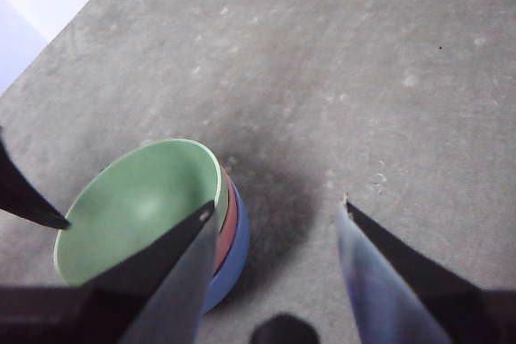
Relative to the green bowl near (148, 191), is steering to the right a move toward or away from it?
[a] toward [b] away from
b
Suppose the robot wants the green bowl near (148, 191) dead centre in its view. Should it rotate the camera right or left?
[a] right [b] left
b
